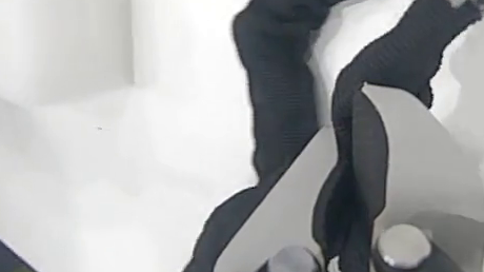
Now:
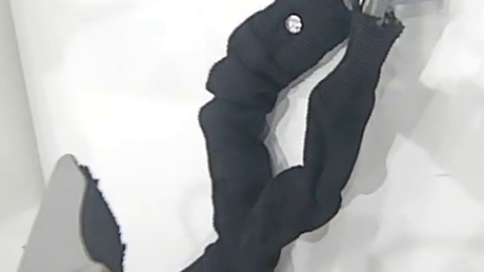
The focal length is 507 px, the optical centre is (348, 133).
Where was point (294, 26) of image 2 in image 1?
moved
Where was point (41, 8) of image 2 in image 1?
out of view
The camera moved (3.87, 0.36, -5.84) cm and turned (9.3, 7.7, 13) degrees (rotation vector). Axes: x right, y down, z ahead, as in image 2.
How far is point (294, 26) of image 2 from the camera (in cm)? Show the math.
Match in image 1: it moved, so can't triangulate
Estimated depth ≈ 20.1 cm
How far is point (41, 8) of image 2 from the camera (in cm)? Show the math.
Match in image 1: out of view, so can't triangulate
Estimated depth ≈ 25.6 cm
